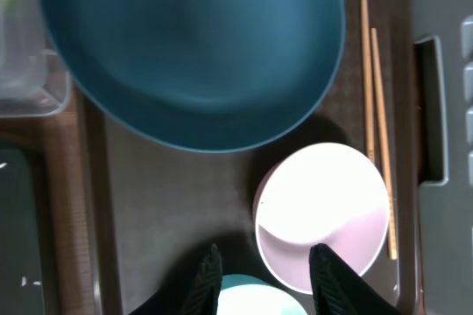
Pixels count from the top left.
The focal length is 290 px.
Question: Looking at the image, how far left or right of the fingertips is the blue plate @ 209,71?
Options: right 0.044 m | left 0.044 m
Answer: left 0.044 m

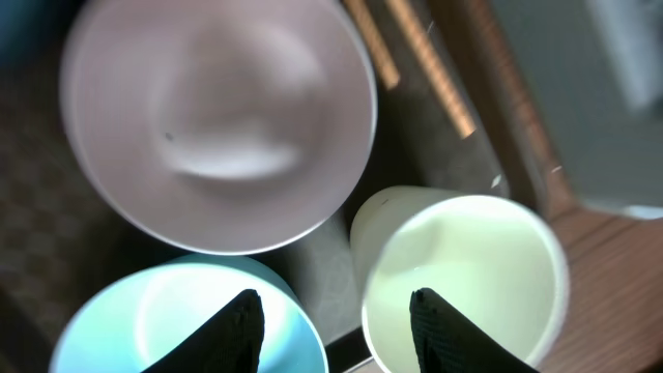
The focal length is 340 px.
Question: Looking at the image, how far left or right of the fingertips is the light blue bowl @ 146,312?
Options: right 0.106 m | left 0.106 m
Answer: left 0.106 m

